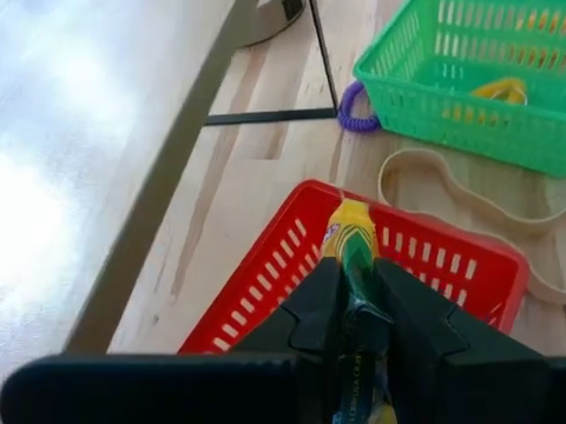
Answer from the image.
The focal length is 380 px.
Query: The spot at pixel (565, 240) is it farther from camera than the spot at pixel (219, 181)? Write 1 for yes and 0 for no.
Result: 0
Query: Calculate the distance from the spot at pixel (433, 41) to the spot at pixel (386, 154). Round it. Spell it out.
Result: Eleven centimetres
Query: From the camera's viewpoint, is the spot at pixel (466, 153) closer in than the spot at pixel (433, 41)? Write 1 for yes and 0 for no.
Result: 1
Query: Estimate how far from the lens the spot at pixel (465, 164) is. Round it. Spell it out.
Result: Twenty centimetres
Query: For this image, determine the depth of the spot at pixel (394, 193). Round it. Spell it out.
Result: Twenty-one centimetres
